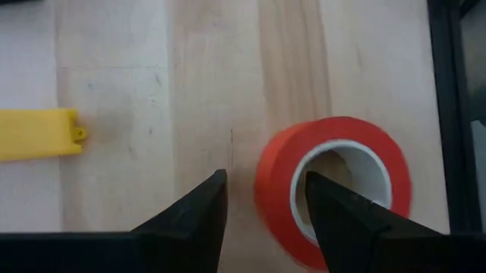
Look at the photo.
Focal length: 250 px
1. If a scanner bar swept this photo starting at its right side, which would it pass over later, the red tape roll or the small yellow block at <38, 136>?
the small yellow block
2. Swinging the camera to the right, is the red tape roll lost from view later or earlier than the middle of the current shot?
later
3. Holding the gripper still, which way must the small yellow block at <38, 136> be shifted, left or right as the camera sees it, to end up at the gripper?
right
